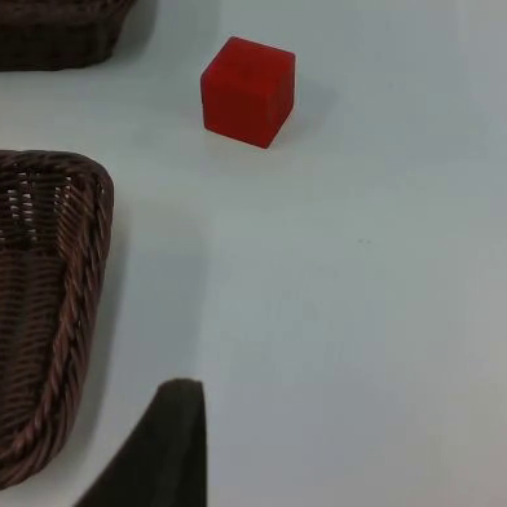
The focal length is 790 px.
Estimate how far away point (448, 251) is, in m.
0.48
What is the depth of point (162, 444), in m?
0.09
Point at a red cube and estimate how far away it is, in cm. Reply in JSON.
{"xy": [247, 86], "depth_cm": 51.2}
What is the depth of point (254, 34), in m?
0.62
